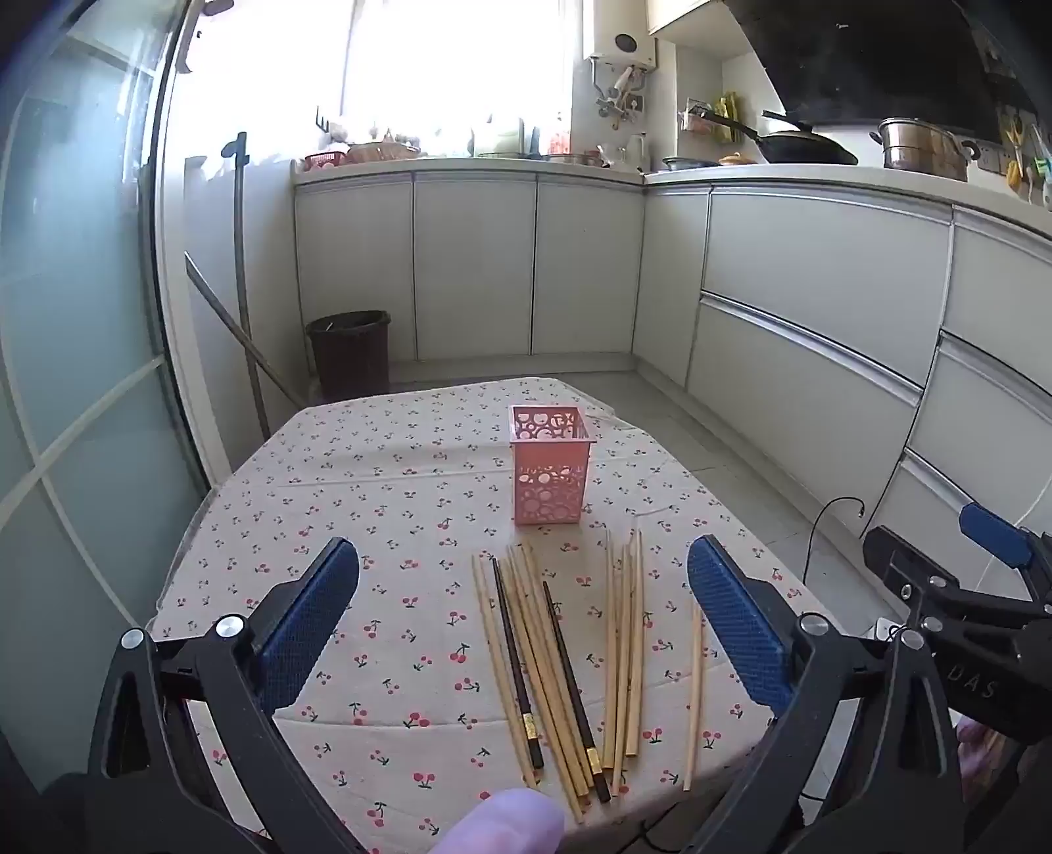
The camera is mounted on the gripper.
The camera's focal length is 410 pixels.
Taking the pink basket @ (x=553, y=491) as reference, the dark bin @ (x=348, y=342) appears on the left side in the photo.
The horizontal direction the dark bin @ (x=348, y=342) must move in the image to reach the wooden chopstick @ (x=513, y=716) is right.
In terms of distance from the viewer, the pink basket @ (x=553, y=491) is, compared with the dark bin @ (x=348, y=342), closer.
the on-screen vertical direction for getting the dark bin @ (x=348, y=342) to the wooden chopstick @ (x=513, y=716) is down
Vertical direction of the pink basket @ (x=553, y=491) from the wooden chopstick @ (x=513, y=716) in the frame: up
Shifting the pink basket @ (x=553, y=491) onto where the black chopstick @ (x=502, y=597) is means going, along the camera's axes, 1.8 in to the left, 3.2 in down and 2.6 in back.
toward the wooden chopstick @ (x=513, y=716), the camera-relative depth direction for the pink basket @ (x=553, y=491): closer
